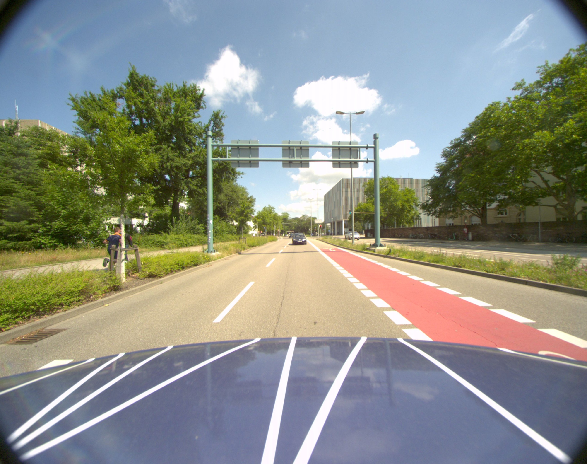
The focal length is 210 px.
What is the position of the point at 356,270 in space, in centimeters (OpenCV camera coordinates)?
(249, 147, 827)

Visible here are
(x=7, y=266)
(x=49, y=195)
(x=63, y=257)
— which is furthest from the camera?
(x=49, y=195)

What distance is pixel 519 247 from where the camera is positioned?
736 inches

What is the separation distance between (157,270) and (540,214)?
4422 cm

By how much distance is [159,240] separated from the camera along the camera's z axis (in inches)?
685

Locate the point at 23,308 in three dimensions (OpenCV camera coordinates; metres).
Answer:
(-4.73, 1.29, 3.60)

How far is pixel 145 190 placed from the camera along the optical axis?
6880 millimetres

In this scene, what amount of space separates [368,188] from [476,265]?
54.2 metres

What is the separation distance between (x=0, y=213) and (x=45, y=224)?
166 centimetres

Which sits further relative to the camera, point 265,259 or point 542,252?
point 542,252

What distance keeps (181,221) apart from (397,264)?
75.9 feet

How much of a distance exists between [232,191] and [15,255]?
2874cm

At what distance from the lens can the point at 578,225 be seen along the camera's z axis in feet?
64.8

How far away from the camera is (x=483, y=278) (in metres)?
6.06

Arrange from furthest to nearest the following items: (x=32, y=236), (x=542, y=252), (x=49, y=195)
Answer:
(x=542, y=252) > (x=49, y=195) > (x=32, y=236)

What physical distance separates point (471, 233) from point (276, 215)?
60.7m

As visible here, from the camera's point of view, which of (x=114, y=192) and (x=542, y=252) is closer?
(x=114, y=192)

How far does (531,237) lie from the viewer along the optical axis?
23.0 m

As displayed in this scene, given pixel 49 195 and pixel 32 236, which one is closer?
pixel 32 236

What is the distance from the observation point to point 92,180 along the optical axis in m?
5.99

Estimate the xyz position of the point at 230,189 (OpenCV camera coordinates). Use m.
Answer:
(-11.17, -7.84, 35.97)

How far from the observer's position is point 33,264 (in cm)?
932

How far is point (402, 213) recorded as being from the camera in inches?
2051
